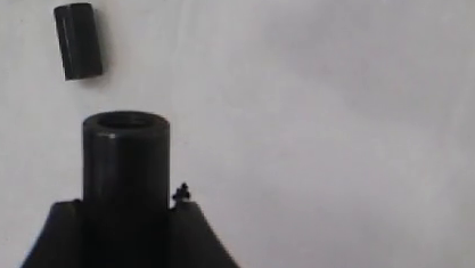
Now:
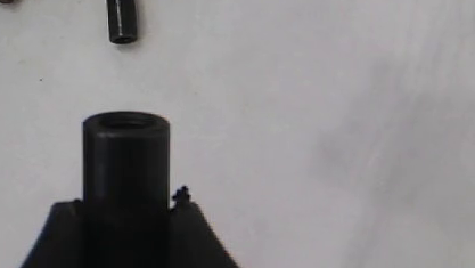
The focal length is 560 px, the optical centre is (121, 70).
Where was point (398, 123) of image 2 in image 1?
[457, 177]
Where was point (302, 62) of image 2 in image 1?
[327, 95]
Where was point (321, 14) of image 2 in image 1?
[353, 26]
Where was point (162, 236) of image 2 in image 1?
on the gripper
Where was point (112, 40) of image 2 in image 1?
[68, 81]
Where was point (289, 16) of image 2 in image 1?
[308, 31]
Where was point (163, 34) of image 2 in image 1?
[137, 63]
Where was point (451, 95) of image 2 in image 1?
out of view
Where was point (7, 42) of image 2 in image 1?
out of view
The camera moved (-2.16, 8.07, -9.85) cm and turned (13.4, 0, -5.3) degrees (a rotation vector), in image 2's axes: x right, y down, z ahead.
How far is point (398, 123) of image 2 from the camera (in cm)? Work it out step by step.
Same point in image 1: (457, 177)
Lens distortion: small
Without the rotation = (457, 177) rotated by (-13.4, 0, 5.3) degrees = (467, 356)
Shift in y = 356 - 123 = 233 px
Pixels from centre = 356 - 70 = 286 px
Depth = (focal length × move down - pixels from centre × move ahead) / shift = (560 × 8.07 - 286 × (-9.85)) / 233 = (4519.2 - (-2817.1)) / 233 = 7336.3 / 233 = 31.5 cm
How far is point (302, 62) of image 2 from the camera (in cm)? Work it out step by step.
Same point in image 1: (327, 95)
Lens distortion: small
Without the rotation = (327, 95) rotated by (-13.4, 0, 5.3) degrees = (326, 250)
Shift in y = 250 - 62 = 188 px
Pixels from centre = 250 - 70 = 180 px
Depth = (focal length × move down - pixels from centre × move ahead) / shift = (560 × 8.07 - 180 × (-9.85)) / 188 = (4519.2 - (-1773)) / 188 = 6292.2 / 188 = 33.5 cm
